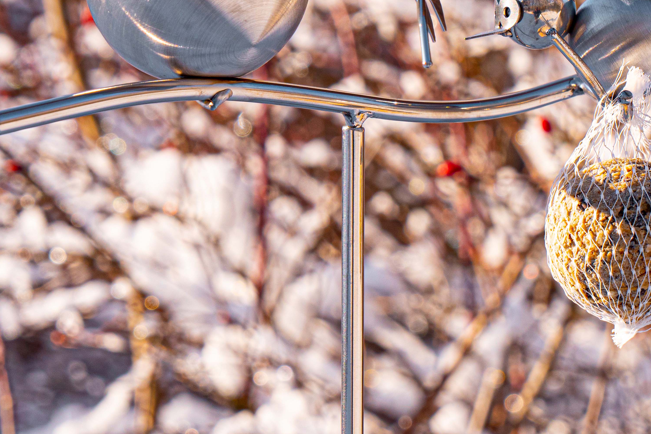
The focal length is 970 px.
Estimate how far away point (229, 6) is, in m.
0.343
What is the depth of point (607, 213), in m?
0.420
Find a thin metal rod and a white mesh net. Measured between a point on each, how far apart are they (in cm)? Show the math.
Thin metal rod: at (281, 98), depth ≈ 35.9 cm
White mesh net: at (628, 217), depth ≈ 41.9 cm
Offset in the image plane ≈ 14.8 cm
Depth offset = 41.9 - 35.9 = 6.0 cm
Distance = √(offset in the image plane² + depth offset²) = √(14.8² + 6.0²) = 16.0 cm
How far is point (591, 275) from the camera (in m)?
0.434
